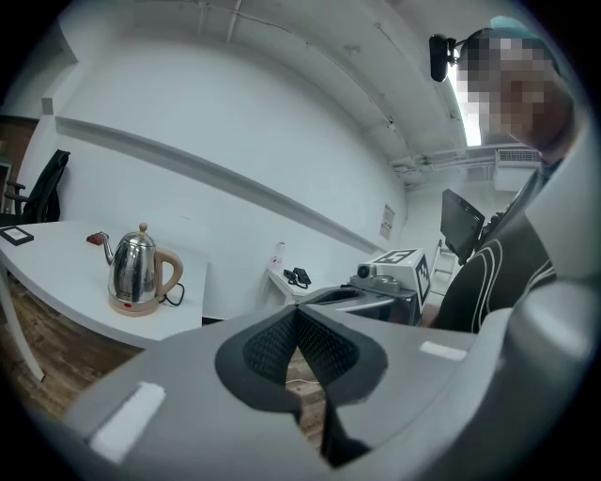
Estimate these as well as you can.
<question>Give the 3D distance separating the spot at 290,218 and the spot at 315,197. Tell me briefly.</question>
<answer>approx 1.0 ft</answer>
<question>Looking at this photo, what's the depth of the spot at 224,177? Tell me briefly.</question>
<answer>Depth: 3.5 ft.</answer>
<question>Estimate, in the real 3D scene, the distance from the spot at 337,135 to the spot at 326,162. Answer in a sentence.</question>
<answer>That's roughly 1.5 ft.</answer>
